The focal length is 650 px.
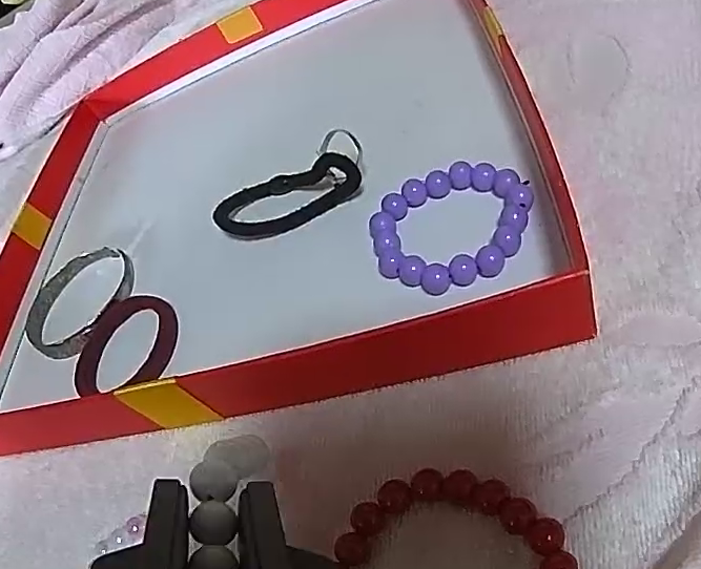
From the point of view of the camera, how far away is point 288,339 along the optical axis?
221 mm

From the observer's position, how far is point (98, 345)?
261 millimetres

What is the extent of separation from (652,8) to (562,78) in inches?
2.87

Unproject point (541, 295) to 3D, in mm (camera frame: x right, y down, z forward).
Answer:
(51, 2, 166)

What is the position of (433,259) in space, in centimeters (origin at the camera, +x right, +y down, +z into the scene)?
(2.8, -0.8, 21.7)

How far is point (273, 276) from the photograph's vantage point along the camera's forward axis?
0.800ft

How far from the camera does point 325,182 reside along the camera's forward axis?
0.873 ft

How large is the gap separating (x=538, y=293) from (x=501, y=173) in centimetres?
7.0

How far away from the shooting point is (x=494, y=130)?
0.246m

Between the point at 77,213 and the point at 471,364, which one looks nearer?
the point at 471,364

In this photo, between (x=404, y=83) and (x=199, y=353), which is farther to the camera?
(x=404, y=83)

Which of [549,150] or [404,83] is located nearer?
[549,150]

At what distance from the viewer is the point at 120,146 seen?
1.247 ft

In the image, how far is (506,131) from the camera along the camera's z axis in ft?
0.798

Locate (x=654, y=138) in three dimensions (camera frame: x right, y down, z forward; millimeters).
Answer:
(116, -55, 220)

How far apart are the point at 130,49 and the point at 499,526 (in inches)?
21.43

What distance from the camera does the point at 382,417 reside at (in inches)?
7.49

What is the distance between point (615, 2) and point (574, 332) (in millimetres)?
197

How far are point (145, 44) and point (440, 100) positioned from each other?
1.295ft

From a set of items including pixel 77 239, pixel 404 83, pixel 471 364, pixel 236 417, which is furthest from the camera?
pixel 77 239

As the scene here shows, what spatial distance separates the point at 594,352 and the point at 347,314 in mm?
84

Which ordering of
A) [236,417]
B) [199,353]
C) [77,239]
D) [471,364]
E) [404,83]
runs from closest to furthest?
[471,364], [236,417], [199,353], [404,83], [77,239]

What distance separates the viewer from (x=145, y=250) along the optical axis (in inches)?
11.46
